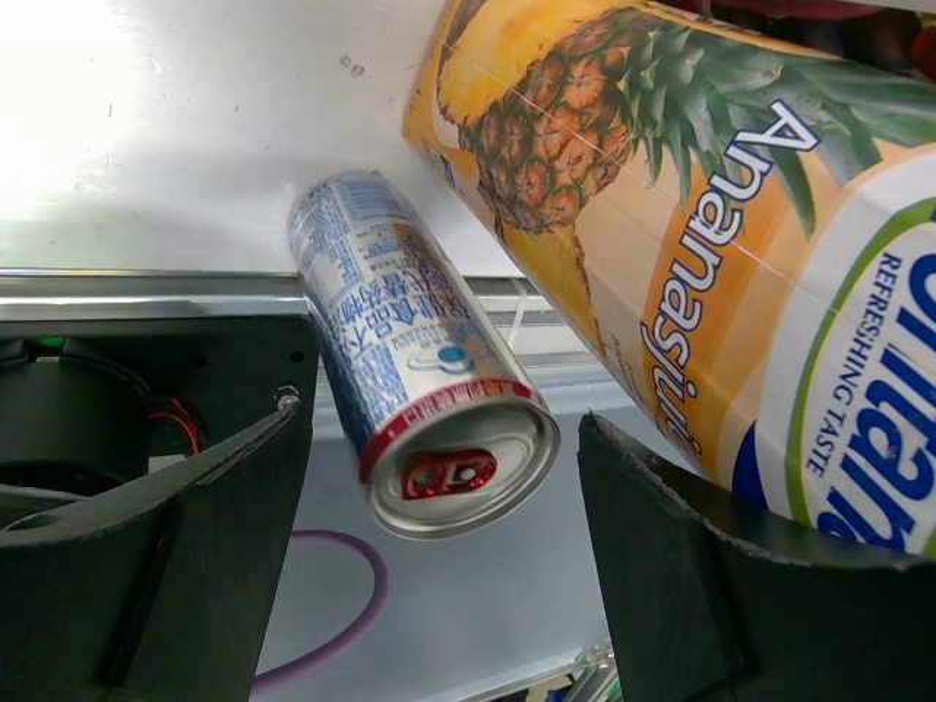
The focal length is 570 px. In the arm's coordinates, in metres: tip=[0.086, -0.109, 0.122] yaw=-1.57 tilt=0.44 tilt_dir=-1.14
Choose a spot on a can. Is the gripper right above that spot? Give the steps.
Can: pixel (454, 435)
Where the gripper would land: (443, 422)
Error right in the picture ≈ -0.004 m
Error up in the picture ≈ 0.014 m, after correcting for the viewing angle (in raw pixels, the point is below the landing spot)
Picture right, in the arm's axes = (cos(yaw), sin(yaw)) = (cos(-1.57), sin(-1.57)) = (0.001, -1.000)
Picture up, in the arm's axes = (-sin(yaw), cos(yaw)) = (1.000, 0.001)
Move = error right × picture right + error up × picture up = -0.004 × (0.001, -1.000) + 0.014 × (1.000, 0.001) = (0.014, 0.004) m
Target = tip + move = (0.086, -0.109) + (0.014, 0.004) = (0.100, -0.105) m
Distance to move = √(0.014² + 0.004²) = 0.015 m
Lined up (within 0.02 m)? 0.015 < 0.02, so yes
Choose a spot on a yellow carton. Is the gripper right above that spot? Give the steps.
Yellow carton: pixel (710, 189)
Where the gripper would land: (443, 422)
Error right in the picture ≈ 0.038 m
Error up in the picture ≈ 0.070 m
Picture right, in the arm's axes = (cos(yaw), sin(yaw)) = (cos(-1.57), sin(-1.57)) = (0.001, -1.000)
Picture up, in the arm's axes = (-sin(yaw), cos(yaw)) = (1.000, 0.001)
Move = error right × picture right + error up × picture up = 0.038 × (0.001, -1.000) + 0.070 × (1.000, 0.001) = (0.070, -0.038) m
Target = tip + move = (0.086, -0.109) + (0.070, -0.038) = (0.156, -0.147) m
Distance to move = √(0.070² + (-0.038)²) = 0.080 m
Lined up (within 0.02 m)? 0.080 ≥ 0.02, so no
